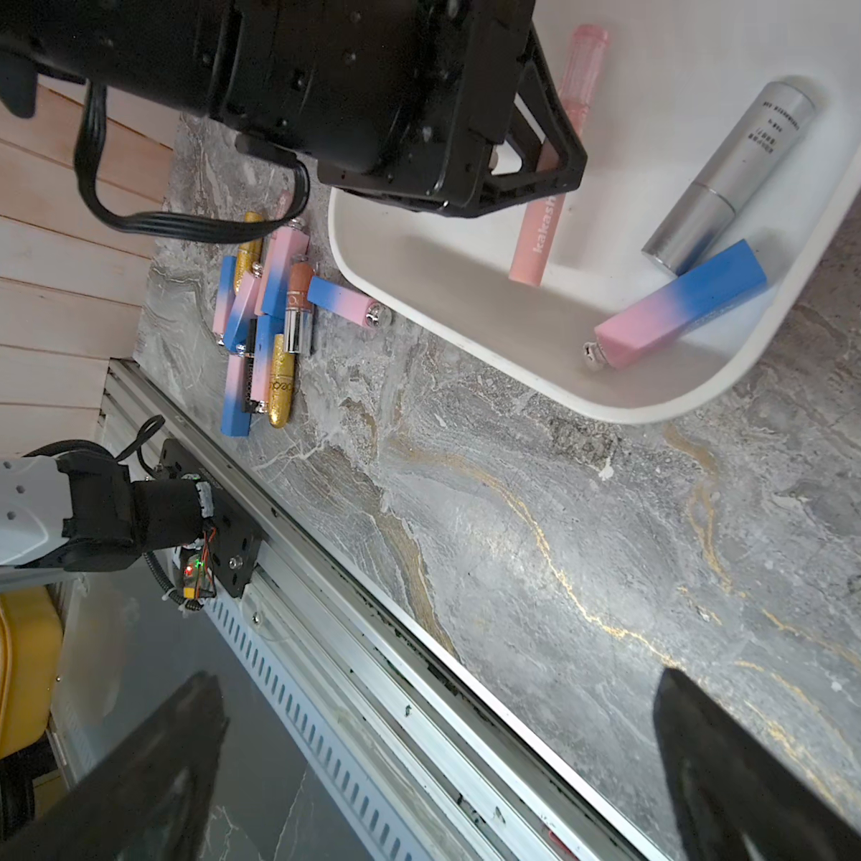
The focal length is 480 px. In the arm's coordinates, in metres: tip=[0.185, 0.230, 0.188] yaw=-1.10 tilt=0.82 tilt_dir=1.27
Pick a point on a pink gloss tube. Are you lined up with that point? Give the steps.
Pink gloss tube: at (585, 49)
Where the gripper would land, going straight down: (667, 560)
Error right in the picture: about -0.013 m
Error up in the picture: about 0.208 m
Picture right, in the arm's axes = (cos(yaw), sin(yaw)) = (cos(-1.10), sin(-1.10)) = (0.454, -0.891)
Picture up, in the arm's axes = (-sin(yaw), cos(yaw)) = (0.891, 0.454)
Move = error right * picture right + error up * picture up = -0.013 * (0.454, -0.891) + 0.208 * (0.891, 0.454) = (0.179, 0.106) m
Target = tip + move = (0.185, 0.230) + (0.179, 0.106) = (0.364, 0.336) m
Length of the move = sqrt(0.179^2 + 0.106^2) = 0.208 m
Lined up (within 0.02 m)? 0.208 >= 0.02, so no
